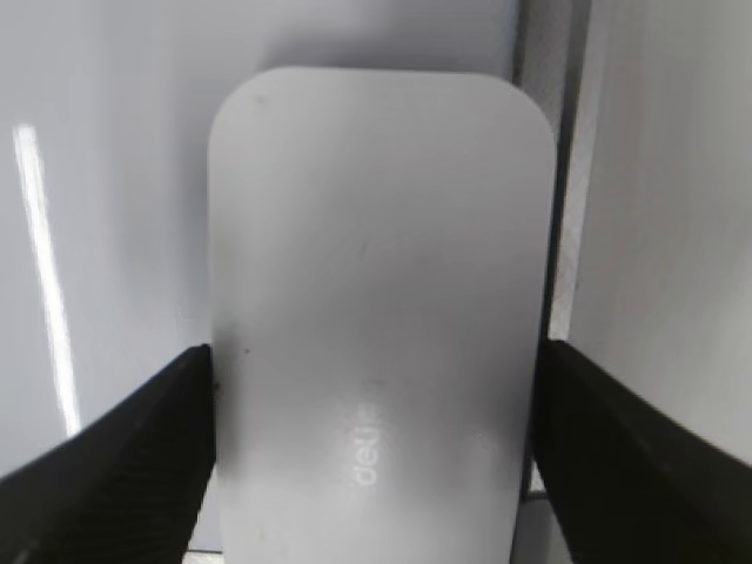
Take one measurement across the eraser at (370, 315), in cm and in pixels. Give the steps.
Real size ≈ 6.2 cm
Edges: (213, 315), (541, 315)
Size in pixels = 541 − 213 = 328 px
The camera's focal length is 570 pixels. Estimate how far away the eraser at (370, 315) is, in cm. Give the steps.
Depth = focal length × real size / size in pixels = 570 × 6.2 / 328 = 10.8 cm
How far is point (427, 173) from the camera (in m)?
0.102
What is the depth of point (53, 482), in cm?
7.1
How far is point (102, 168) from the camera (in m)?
0.145
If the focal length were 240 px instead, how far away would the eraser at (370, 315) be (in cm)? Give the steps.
Depth = focal length × real size / size in pixels = 240 × 6.2 / 328 = 4.5 cm
